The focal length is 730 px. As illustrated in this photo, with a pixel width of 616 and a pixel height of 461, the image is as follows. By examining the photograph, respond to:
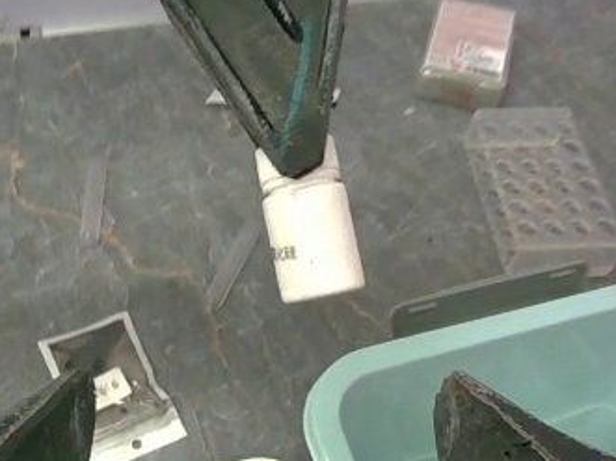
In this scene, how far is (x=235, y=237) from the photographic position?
512mm

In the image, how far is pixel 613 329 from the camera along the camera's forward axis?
1.097 feet

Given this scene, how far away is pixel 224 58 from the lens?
0.20 m

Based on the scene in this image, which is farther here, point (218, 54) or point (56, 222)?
point (56, 222)

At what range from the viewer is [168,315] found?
0.47 m

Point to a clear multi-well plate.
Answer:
(544, 190)

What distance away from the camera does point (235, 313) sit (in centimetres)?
47.2

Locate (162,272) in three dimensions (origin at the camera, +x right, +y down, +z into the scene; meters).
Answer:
(-0.098, 0.028, 0.487)

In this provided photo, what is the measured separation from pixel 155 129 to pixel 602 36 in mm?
421

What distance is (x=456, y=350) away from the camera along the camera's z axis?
11.79 inches

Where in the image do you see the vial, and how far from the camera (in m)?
[309,231], 0.204 m

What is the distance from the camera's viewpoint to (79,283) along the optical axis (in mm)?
476

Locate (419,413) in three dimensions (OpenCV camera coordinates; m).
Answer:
(0.051, 0.084, 0.330)

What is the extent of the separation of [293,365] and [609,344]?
0.19 meters

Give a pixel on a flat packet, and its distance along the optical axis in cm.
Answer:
[110,395], 42.0 cm

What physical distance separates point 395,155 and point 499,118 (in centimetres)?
8.1

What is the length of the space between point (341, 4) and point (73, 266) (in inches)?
13.26

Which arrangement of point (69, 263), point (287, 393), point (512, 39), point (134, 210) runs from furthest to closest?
point (512, 39) → point (134, 210) → point (69, 263) → point (287, 393)

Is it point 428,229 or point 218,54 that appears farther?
point 428,229

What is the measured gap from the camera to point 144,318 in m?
0.46
